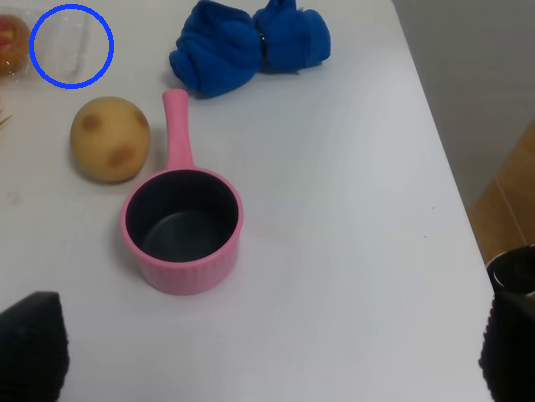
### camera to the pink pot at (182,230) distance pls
37.4 cm.

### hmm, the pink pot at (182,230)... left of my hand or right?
Left.

